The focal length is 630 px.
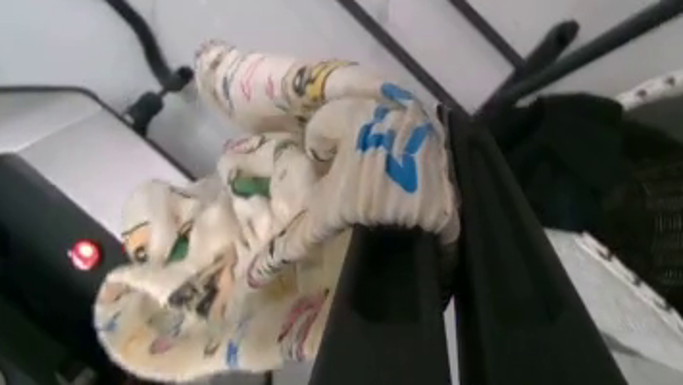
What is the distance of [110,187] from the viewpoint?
2.072 feet

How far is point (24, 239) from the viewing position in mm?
620

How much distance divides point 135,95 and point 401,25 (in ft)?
1.38

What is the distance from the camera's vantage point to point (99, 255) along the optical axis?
61.9cm

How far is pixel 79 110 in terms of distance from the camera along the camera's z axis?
2.075ft

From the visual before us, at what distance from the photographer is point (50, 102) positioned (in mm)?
628

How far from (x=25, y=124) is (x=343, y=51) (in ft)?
1.61

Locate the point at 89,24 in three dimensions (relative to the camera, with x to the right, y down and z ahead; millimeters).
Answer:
(-354, -238, 881)

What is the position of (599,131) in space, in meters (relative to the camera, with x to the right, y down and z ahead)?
(0.218, -0.051, 0.510)

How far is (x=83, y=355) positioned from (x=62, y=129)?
21.9 centimetres

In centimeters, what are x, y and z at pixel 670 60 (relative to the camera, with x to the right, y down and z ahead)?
(60.9, -24.3, 109.6)

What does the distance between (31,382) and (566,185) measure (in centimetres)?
42.0

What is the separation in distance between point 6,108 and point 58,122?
0.158 ft

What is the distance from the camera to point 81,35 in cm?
87.7

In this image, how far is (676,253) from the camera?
95.2 centimetres

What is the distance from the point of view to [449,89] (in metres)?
0.99

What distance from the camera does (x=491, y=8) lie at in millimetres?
1024
